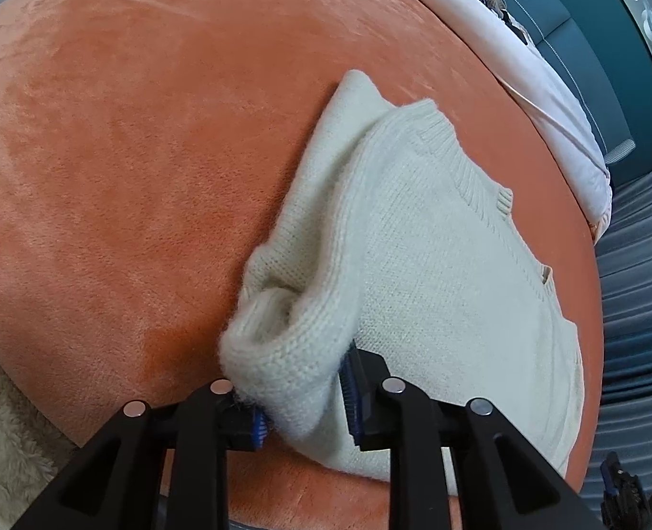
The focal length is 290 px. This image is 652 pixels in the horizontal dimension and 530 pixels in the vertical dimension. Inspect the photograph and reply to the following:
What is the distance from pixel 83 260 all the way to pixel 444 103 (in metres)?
0.384

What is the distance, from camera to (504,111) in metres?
0.527

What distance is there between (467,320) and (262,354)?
175mm

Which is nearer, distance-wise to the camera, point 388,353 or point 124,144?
point 124,144

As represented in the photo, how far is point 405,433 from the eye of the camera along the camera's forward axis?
2.42 inches

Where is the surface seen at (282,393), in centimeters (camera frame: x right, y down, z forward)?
(-1.3, 3.8, 8.1)

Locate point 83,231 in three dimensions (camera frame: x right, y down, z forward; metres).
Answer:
(-0.091, -0.012, 0.082)

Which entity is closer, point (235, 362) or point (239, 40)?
point (235, 362)

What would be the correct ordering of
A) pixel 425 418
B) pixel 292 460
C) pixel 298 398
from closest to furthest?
pixel 425 418, pixel 298 398, pixel 292 460

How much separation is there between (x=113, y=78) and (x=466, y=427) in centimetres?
20.5

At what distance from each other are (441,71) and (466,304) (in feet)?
1.199

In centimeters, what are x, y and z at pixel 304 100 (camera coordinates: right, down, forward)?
(-1.2, -10.5, 16.6)

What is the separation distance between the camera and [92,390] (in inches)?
2.86

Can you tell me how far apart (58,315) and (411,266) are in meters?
0.181

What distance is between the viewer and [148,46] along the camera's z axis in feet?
0.362

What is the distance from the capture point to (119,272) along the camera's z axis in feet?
0.290

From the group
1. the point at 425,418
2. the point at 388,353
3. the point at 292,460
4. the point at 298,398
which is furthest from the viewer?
the point at 388,353

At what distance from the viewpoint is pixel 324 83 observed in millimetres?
183

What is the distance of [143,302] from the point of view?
9.2cm

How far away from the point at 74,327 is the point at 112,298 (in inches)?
0.77

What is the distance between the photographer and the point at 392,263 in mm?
166

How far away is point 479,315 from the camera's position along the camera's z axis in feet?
0.700
